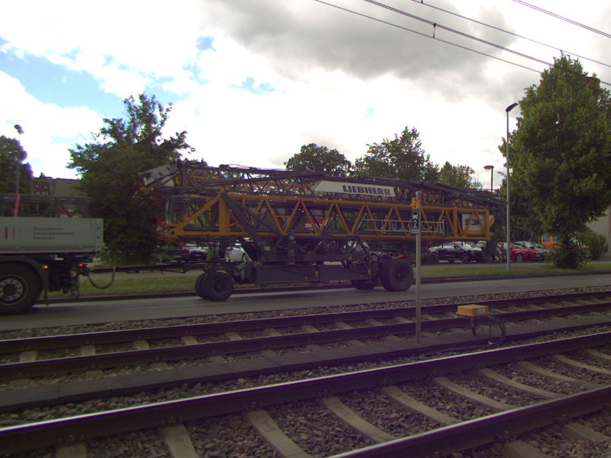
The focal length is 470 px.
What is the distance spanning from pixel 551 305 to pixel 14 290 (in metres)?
12.1

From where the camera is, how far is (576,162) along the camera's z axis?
927 inches

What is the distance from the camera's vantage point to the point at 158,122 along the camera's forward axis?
21.6 metres

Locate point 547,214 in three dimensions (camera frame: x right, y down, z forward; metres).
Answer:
(12.93, -0.73, 23.92)

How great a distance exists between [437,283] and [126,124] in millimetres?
16030

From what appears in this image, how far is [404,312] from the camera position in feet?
29.9

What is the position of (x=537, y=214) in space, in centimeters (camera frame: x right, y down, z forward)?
(1284, -76, 2487)

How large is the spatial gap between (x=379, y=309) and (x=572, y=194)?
21114 mm

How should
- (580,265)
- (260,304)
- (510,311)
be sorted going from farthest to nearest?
(580,265) → (260,304) → (510,311)

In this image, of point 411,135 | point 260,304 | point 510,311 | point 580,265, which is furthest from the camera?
point 411,135

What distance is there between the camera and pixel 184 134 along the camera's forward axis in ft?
74.2

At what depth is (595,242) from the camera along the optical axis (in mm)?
35220

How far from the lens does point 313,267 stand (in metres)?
13.9

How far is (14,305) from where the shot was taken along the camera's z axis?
11971 millimetres

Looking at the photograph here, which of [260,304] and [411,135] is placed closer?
[260,304]

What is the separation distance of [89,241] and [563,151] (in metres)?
23.3

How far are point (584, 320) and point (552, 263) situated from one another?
20.9 metres

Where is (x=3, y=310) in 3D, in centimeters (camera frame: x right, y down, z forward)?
(-634, 165, 1062)

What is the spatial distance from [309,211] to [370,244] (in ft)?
7.65

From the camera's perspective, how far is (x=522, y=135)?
25.7 metres

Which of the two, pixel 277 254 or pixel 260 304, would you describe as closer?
pixel 260 304

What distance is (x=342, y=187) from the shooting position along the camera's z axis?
1521 cm

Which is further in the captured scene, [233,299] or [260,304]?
[233,299]
